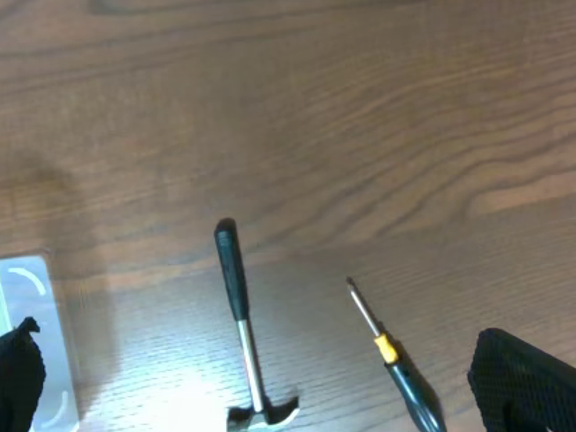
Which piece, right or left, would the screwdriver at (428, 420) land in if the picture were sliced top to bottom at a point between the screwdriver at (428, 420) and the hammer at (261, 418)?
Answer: right
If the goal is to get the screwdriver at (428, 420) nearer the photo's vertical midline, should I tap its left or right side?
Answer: right
